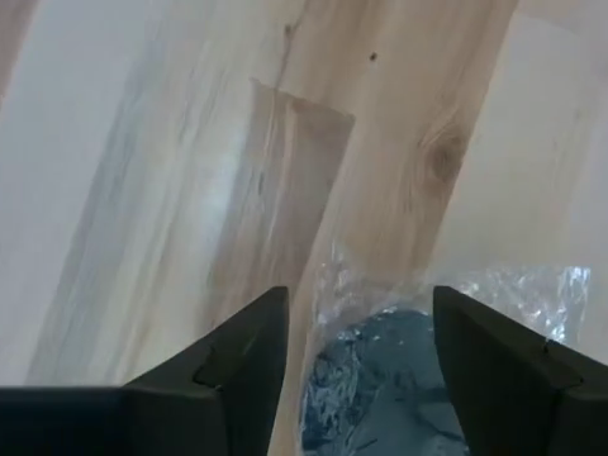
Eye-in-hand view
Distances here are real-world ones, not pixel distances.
The segment joining the spot at pixel (449,72) and the spot at pixel (466,22) has a length of two centimetres.
The 3D distance between the spot at pixel (152,34) and the spot at pixel (28,343) comes to thirteen centimetres.
In the depth comparison of the spot at pixel (427,419) and the spot at pixel (28,343), the closer one is the spot at pixel (427,419).
Measured in 3D, the distance from the spot at pixel (427,419) to the spot at pixel (289,394) is five centimetres.
The range from the camera to the spot at pixel (289,394) is fifteen centimetres.
The range from the camera to the spot at pixel (449,72) is fifteen centimetres.
The spot at pixel (466,22) sits fifteen centimetres from the camera.
